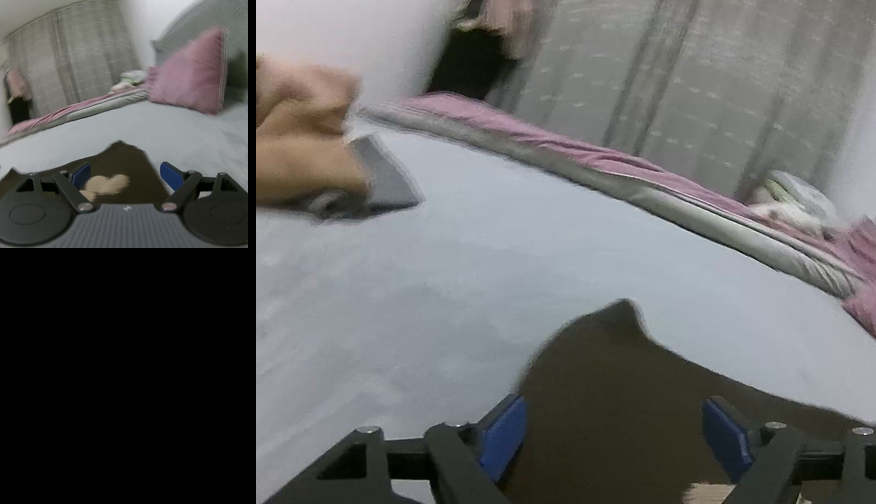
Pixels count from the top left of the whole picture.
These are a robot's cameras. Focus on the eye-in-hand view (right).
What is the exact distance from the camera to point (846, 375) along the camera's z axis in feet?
1.51

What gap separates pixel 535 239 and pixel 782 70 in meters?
2.33

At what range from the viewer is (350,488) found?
0.06 metres

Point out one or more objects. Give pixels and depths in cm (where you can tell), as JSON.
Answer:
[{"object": "dark brown garment", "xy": [612, 383]}, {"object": "pale grey bed cover", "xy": [340, 313], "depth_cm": 26.3}]

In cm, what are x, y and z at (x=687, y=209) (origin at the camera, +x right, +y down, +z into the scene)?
(31.6, -11.7, 103.3)

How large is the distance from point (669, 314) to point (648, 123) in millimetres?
2100

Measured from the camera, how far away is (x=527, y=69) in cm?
241.0

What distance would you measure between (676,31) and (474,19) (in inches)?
48.02

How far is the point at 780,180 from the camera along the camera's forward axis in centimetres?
206.2

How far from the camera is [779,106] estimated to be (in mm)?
2146

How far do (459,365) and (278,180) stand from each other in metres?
0.34

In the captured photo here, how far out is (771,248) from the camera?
98.8 centimetres

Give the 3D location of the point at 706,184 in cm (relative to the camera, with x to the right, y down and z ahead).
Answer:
(83.7, -42.3, 233.9)

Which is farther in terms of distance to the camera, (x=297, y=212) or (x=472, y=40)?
(x=472, y=40)

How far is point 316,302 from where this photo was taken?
0.861 feet

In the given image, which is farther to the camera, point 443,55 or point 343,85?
point 443,55

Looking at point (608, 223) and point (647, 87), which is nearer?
point (608, 223)

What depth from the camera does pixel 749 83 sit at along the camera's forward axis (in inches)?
84.53
